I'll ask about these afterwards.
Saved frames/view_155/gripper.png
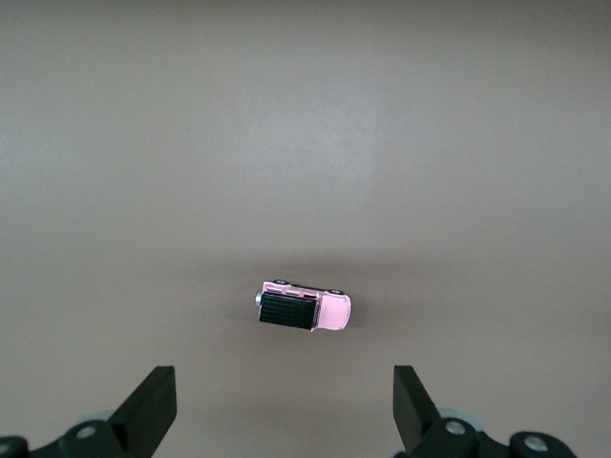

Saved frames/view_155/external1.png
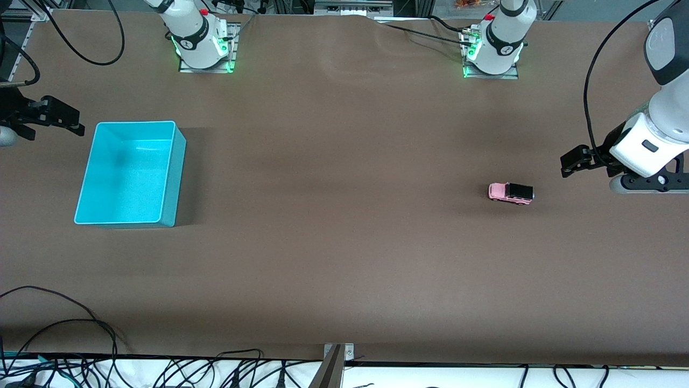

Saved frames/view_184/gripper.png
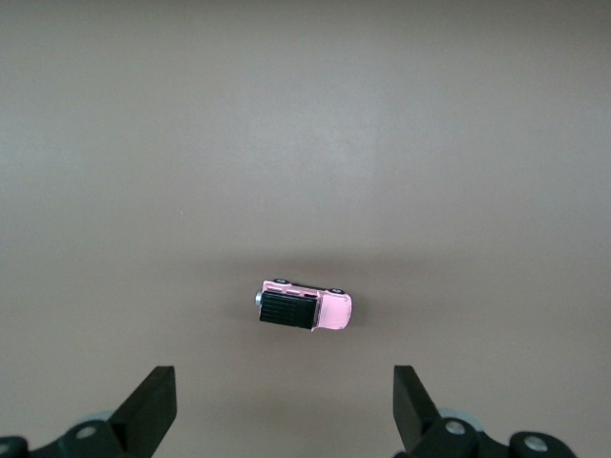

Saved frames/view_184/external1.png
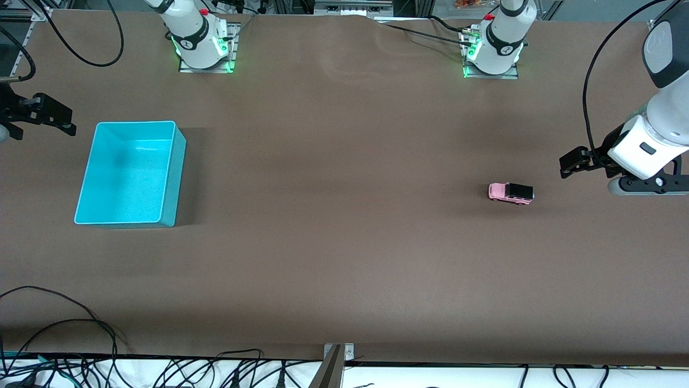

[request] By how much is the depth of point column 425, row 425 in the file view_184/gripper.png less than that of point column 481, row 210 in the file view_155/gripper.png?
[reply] 16.0 in
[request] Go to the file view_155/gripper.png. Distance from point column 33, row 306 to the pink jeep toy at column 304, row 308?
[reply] 16.4 in
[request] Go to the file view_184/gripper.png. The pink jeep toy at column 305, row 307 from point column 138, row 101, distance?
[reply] 14.5 in
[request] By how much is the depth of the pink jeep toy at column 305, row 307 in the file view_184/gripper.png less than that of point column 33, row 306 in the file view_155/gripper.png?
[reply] 2.9 in
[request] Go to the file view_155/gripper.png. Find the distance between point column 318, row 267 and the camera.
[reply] 21.1 in
